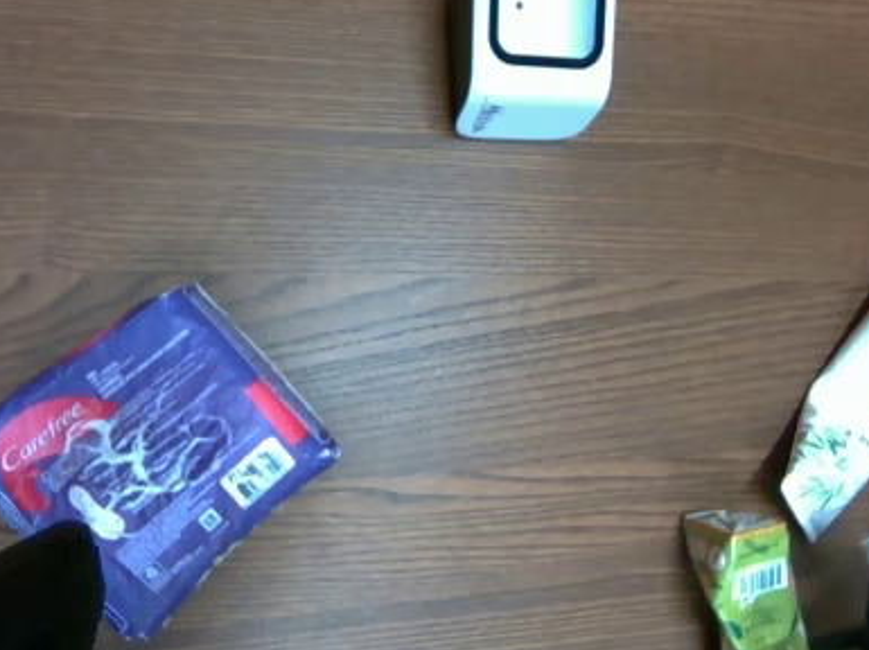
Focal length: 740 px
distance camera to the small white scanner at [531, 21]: 42.3 cm
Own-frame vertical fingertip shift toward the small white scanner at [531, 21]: Up
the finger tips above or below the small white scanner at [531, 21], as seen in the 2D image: Below
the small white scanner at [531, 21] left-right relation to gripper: Right
